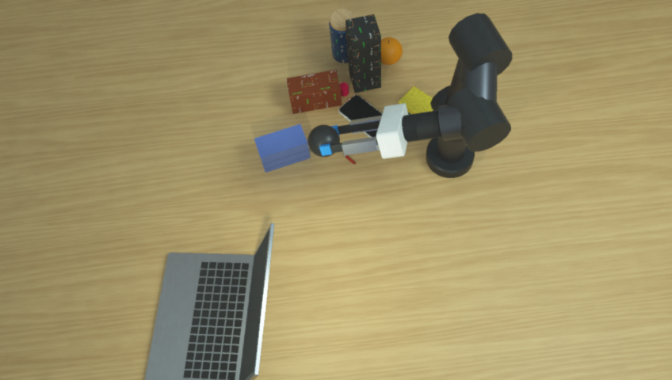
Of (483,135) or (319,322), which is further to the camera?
(319,322)

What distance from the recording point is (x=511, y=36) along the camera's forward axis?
177.4cm

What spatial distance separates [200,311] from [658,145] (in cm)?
116.1

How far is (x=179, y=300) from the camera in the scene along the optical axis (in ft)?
4.810

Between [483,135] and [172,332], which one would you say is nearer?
[483,135]

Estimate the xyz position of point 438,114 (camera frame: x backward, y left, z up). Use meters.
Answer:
(-1.235, -0.194, 0.143)

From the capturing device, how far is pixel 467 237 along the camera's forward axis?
150.8 centimetres

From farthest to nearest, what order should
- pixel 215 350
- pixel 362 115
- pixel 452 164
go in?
pixel 362 115, pixel 452 164, pixel 215 350

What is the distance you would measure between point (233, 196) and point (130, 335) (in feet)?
1.303

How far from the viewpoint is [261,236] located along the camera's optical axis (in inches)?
60.66

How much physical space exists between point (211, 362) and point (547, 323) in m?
0.728

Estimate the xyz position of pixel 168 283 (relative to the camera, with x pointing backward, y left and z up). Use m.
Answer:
(-1.487, 0.382, -0.212)

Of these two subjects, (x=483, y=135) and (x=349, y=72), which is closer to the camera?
(x=483, y=135)

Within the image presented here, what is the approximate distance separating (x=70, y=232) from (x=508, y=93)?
114.7 centimetres

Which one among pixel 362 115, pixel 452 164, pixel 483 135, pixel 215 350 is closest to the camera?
pixel 483 135

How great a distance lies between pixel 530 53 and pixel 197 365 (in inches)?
45.49

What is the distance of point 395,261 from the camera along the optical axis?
1.491 m

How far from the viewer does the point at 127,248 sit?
154.7 cm

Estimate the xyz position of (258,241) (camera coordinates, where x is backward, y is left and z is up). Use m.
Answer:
(-1.534, 0.182, -0.122)

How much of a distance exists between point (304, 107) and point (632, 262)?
0.862 meters

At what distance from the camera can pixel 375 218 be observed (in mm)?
1545

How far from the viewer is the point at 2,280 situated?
60.16 inches

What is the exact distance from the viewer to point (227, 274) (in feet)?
4.879
